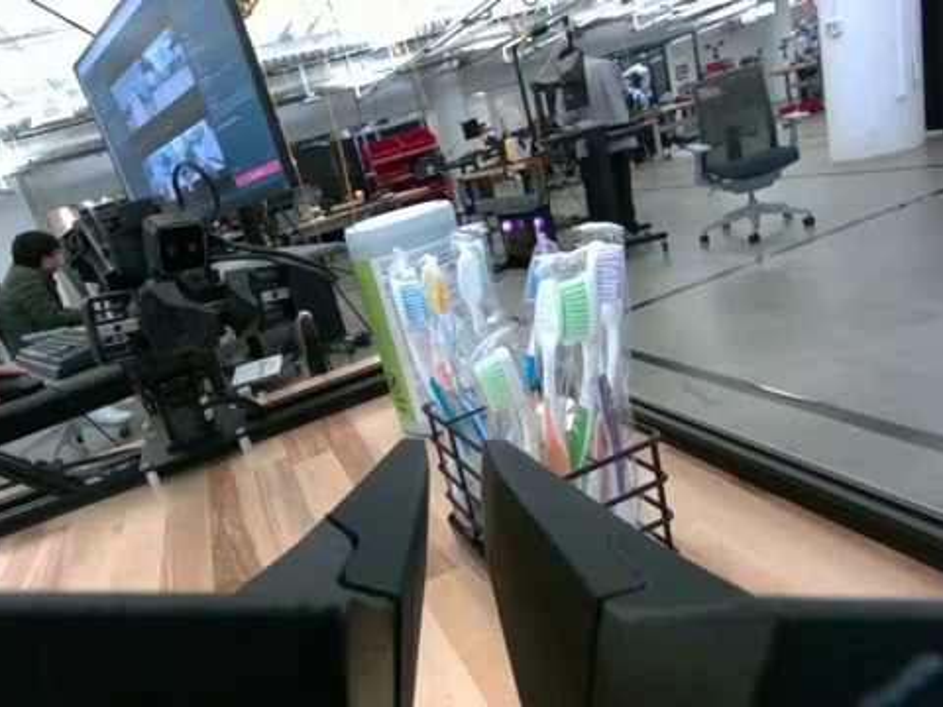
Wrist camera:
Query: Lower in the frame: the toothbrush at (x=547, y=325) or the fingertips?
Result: The fingertips.
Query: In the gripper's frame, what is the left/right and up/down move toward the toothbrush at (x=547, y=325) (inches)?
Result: 2.5 in to the right, 1.5 in down.
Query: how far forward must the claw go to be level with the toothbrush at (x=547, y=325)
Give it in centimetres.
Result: 19.8 cm.
